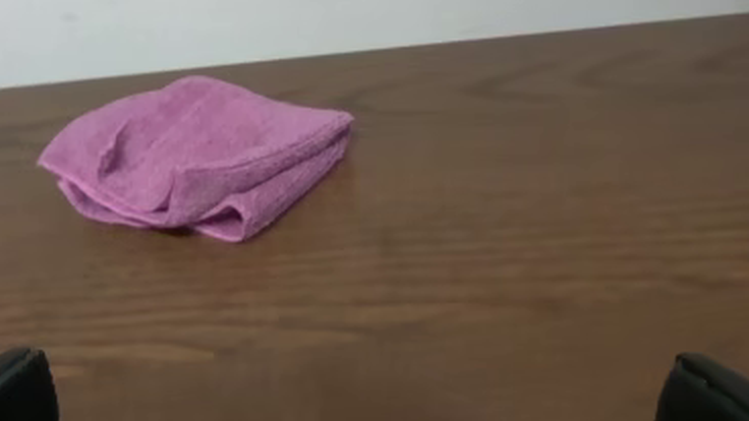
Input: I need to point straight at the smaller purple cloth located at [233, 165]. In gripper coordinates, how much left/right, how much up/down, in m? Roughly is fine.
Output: The alignment correction needed for the smaller purple cloth located at [233, 165] in the tool frame is 0.07 m to the left and 0.11 m down.
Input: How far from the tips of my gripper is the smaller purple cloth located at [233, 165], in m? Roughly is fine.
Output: Measured from the fingertips, the smaller purple cloth located at [233, 165] is 0.31 m away.
